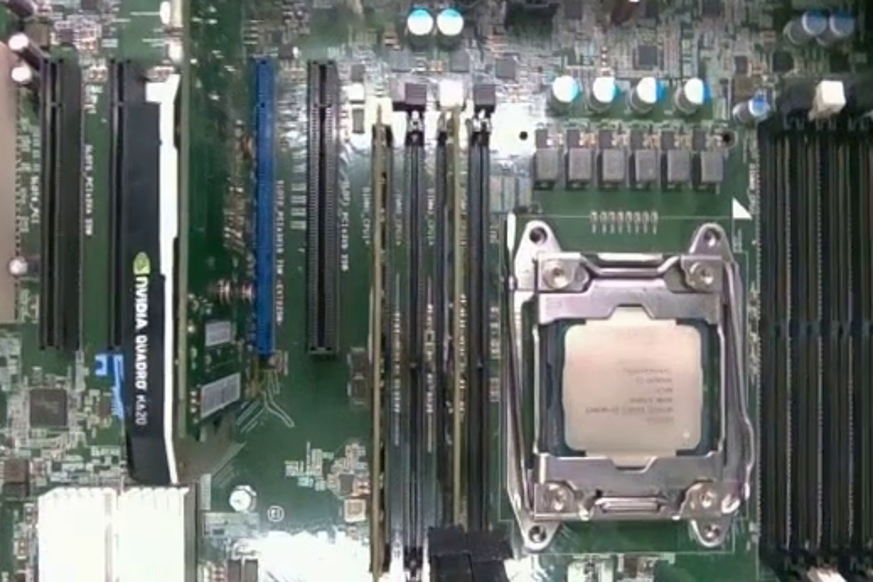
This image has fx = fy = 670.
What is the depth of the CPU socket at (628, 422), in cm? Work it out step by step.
Actual size ≈ 8.3 cm
Edges: (625, 253), (630, 518)
Size in the image = √((630 - 625)² + (518 - 253)²) = 265 px
Depth = focal length × actual size / size in the image = 670 × 8.3 / 265 = 21.0 cm
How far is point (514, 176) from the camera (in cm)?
21.3
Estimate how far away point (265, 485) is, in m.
0.21
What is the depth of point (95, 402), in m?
0.21
